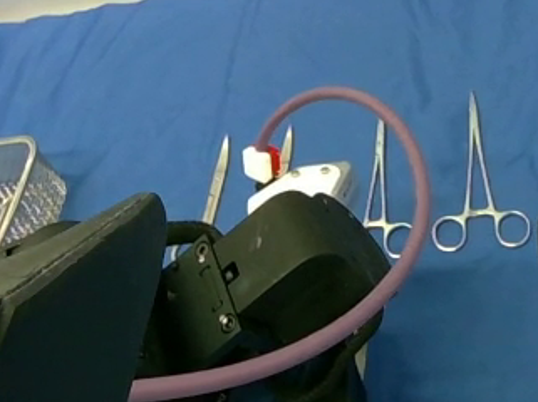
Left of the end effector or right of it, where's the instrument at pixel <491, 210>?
right
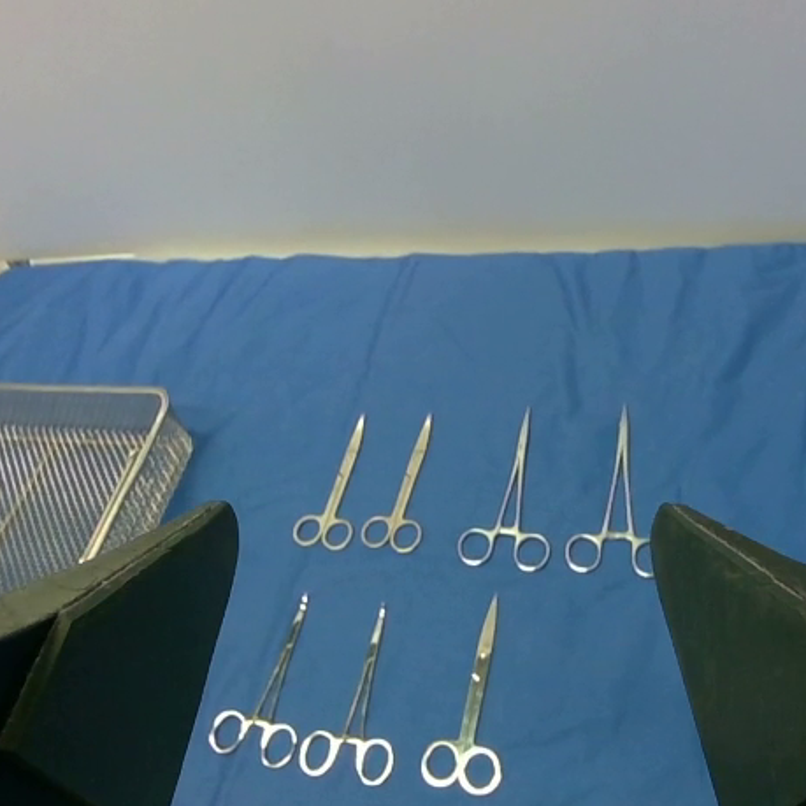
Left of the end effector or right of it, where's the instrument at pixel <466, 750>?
right
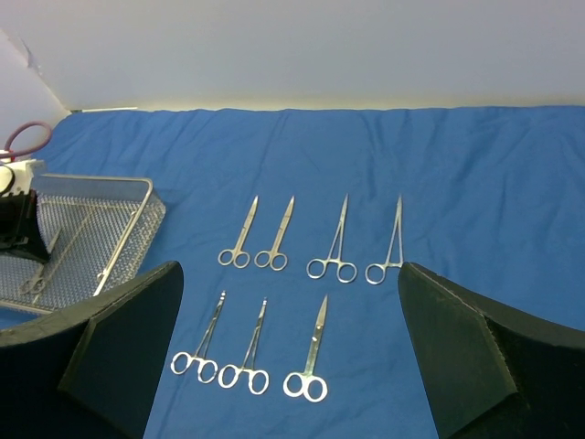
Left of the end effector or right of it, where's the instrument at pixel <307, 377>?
right
